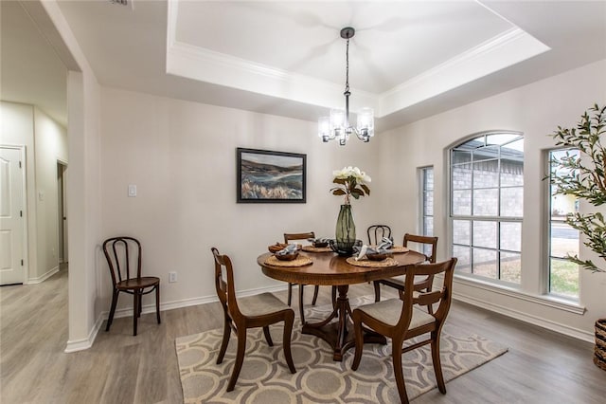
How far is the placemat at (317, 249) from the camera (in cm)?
266.8
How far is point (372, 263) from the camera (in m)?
2.068
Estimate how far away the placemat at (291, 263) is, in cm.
210.2
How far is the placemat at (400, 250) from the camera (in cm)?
264.6
